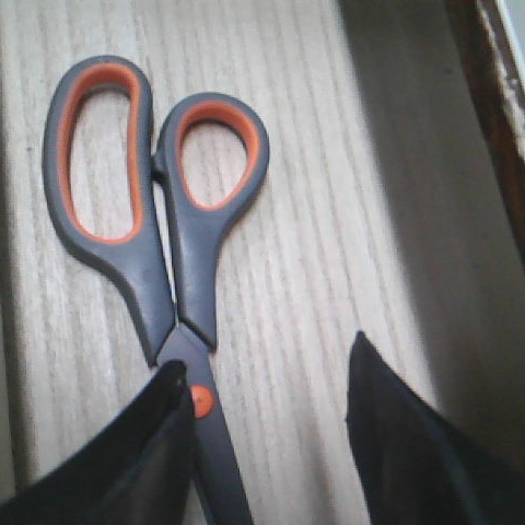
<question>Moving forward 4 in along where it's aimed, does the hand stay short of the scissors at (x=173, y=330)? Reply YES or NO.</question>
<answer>NO</answer>
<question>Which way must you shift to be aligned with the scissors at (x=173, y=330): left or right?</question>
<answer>Confirmed: left.</answer>
